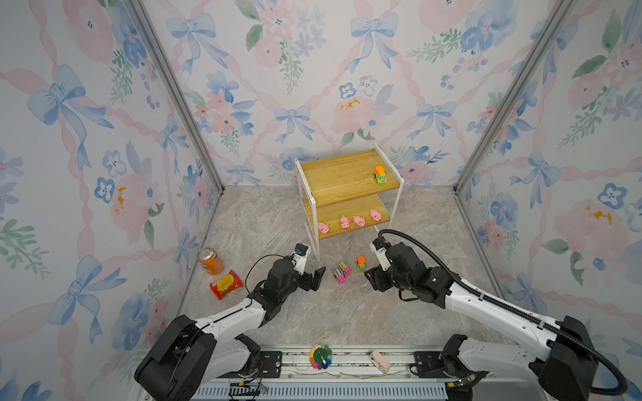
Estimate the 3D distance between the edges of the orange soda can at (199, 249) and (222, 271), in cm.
11.6
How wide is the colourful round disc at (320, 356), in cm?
7.4
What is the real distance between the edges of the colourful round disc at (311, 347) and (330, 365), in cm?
7.4
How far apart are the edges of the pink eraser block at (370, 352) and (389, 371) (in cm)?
7.4
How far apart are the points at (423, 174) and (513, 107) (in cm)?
41.7
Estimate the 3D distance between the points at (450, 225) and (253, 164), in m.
0.923
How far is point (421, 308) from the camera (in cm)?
86.7
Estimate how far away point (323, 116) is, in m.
0.982
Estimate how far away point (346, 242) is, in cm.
103.3
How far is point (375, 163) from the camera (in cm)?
84.1
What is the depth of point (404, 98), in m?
0.922
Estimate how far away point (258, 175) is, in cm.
121.0
